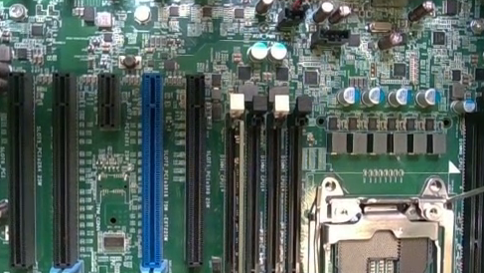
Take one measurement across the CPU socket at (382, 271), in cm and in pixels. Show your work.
True size ≈ 7.7 cm
Opposite edges: (309, 271), (452, 271)
Size in the image = 452 − 309 = 143 px
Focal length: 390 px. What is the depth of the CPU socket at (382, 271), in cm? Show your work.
Depth = focal length × true size ÷ size in the image = 390 × 7.7 ÷ 143 = 21.0 cm
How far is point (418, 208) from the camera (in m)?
0.20
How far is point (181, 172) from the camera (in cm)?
19.4
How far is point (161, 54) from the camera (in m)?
0.19
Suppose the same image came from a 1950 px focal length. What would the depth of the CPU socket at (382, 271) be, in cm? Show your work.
Depth = focal length × true size ÷ size in the image = 1950 × 7.7 ÷ 143 = 105.0 cm
